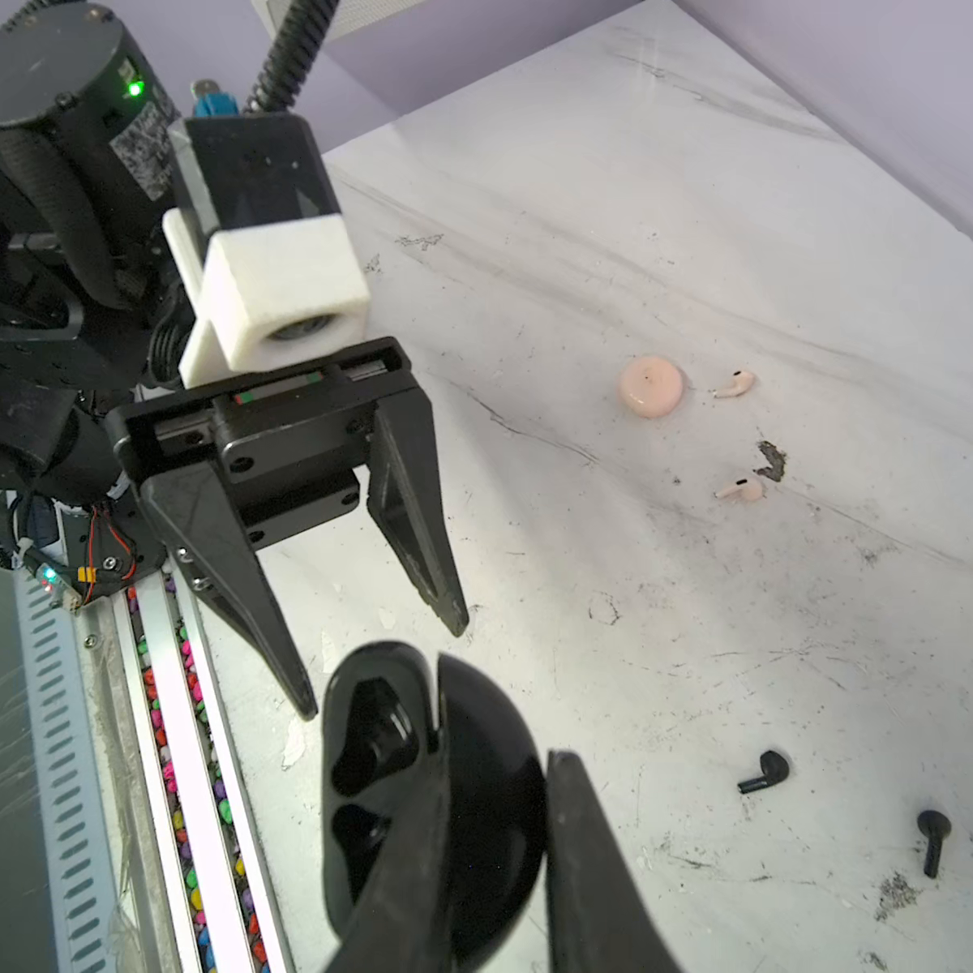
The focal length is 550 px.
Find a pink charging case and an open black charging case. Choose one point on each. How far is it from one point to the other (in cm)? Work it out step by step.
Pink charging case: at (651, 386), depth ≈ 42.9 cm
Open black charging case: at (465, 801), depth ≈ 8.6 cm
Offset across the image ≈ 17.2 cm
Depth offset = 42.9 - 8.6 = 34.3 cm
Total distance = √(offset across the image² + depth offset²) = √(17.2² + 34.3²) = 38.4 cm
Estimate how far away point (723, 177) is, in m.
0.534
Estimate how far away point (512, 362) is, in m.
0.475
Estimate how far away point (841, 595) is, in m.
0.373
